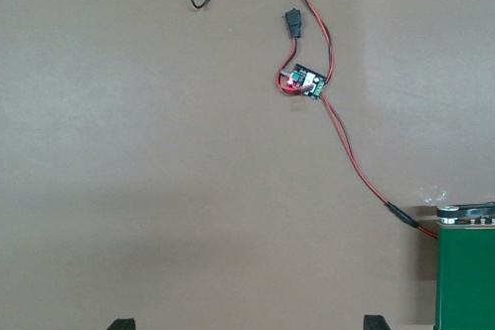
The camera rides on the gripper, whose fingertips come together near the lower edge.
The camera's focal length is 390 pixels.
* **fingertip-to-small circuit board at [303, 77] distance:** 44.5 centimeters.
